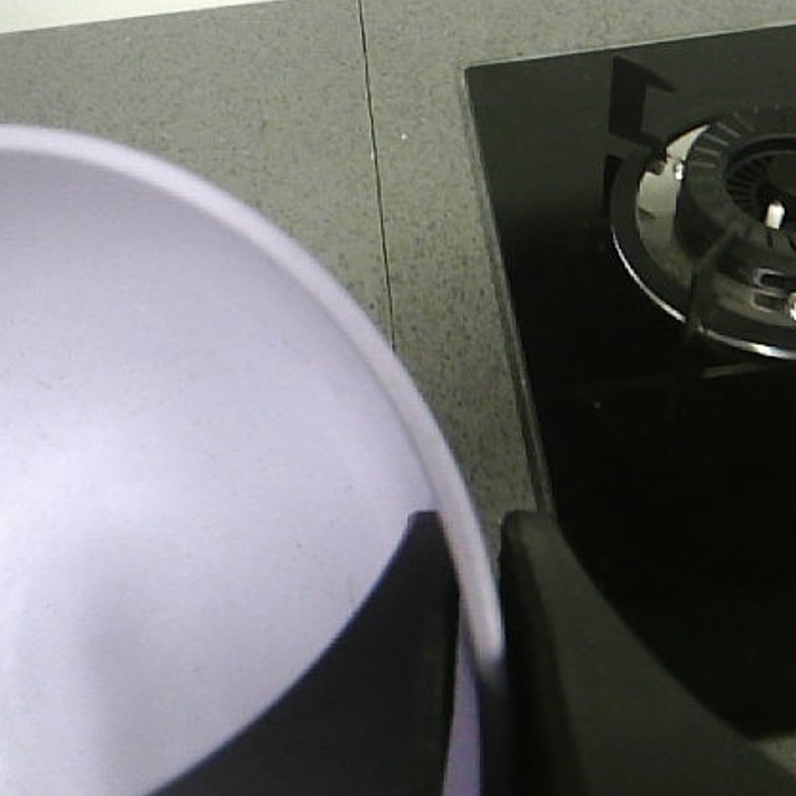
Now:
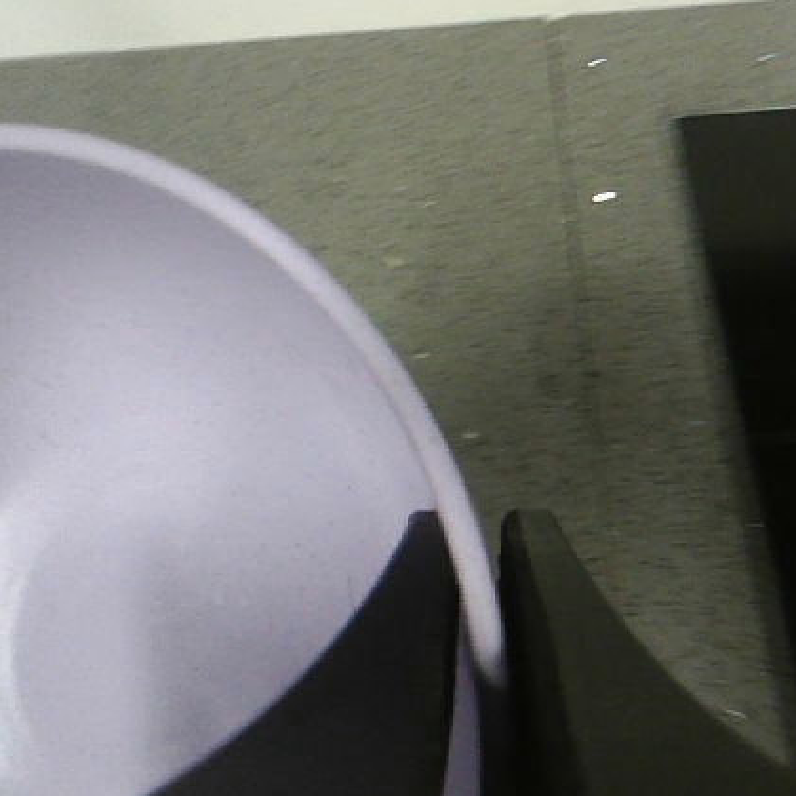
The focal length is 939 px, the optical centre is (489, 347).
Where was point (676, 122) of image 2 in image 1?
[465, 71]
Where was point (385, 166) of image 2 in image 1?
[209, 123]
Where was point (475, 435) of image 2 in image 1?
hidden
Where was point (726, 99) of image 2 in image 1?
[510, 52]
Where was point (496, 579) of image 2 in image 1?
on the gripper
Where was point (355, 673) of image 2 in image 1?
on the gripper
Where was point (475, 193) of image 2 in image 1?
[291, 140]
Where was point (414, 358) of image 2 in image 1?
hidden
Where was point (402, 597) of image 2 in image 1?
on the gripper
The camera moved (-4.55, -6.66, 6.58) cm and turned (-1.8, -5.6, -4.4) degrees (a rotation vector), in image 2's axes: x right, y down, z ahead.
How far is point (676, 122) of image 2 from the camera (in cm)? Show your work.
Match in image 1: (465, 71)
Lens distortion: small
Corrected for the turn = (465, 71) rotated by (1.8, 5.6, 4.4) degrees = (580, 40)
Shift in x = 580 - 676 = -96 px
Pixels from centre = 580 - 489 = 91 px
Depth = (focal length * move right - pixels from centre * move ahead) / shift = (939 * (-4.55) - 91 * 6.58) / (-96) = (-4272.45 - 598.78) / (-96) = -4871.23 / (-96) = 50.7 cm
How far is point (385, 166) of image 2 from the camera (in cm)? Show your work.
Match in image 1: (209, 123)
Lens distortion: small
Corrected for the turn = (209, 123) rotated by (1.8, 5.6, 4.4) degrees = (323, 80)
Shift in y = 80 - 166 = -86 px
Pixels from centre = 80 - 347 = -267 px
Depth = (focal length * move down - pixels from centre * move ahead) / shift = (939 * (-6.66) - (-267) * 6.58) / (-86) = (-6253.74 - (-1756.86)) / (-86) = -4496.88 / (-86) = 52.3 cm
